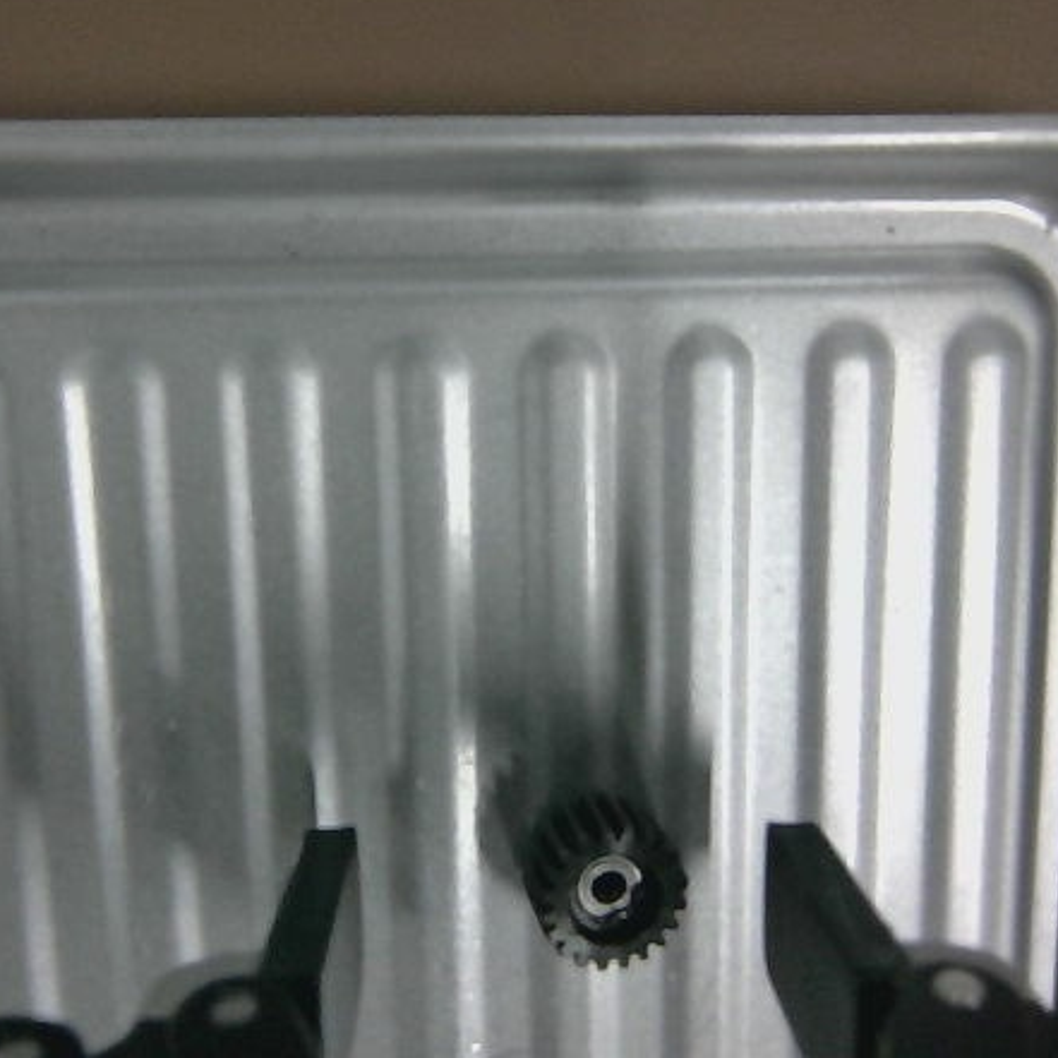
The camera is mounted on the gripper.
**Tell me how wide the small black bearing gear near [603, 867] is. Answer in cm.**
2.2 centimeters.

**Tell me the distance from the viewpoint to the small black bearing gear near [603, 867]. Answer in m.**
0.157 meters.

